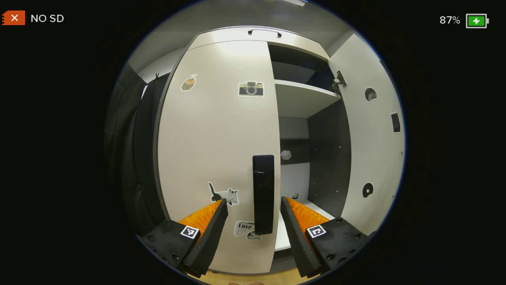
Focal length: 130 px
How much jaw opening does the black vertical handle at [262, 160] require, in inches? Around 1.1 inches across.
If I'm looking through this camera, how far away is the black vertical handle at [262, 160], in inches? Approximately 6.6 inches.
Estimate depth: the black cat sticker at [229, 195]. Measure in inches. Close to 7.3 inches.
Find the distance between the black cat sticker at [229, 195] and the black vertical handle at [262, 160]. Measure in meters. About 0.087 meters apart.
